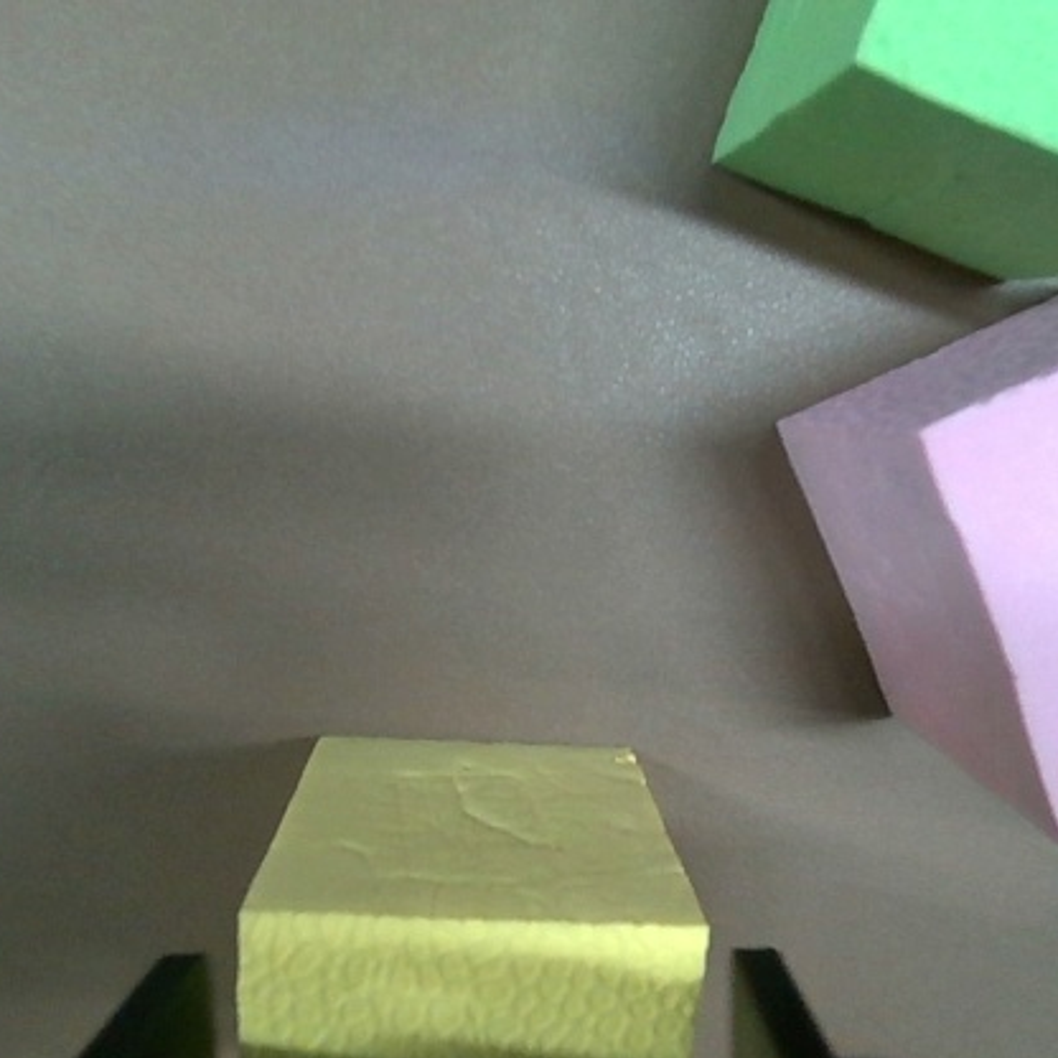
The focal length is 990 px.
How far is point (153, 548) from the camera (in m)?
0.171
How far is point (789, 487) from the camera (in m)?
0.176
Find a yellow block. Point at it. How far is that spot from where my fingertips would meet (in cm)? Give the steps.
Where the fingertips would meet: pixel (472, 972), depth ≈ 16.4 cm
Yellow block: pixel (469, 881), depth ≈ 13.1 cm
Forward = object depth − fingertip depth = 13.1 − 16.4 = -3.3 cm
Right of the fingertips ≈ 0.2 cm
Down from the fingertips ≈ -2.4 cm
Total distance = √(forward² + right² + down²) = √((-3.3)² + 0.2² + (-2.4)²) = 4.1 cm
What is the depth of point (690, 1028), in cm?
12.4
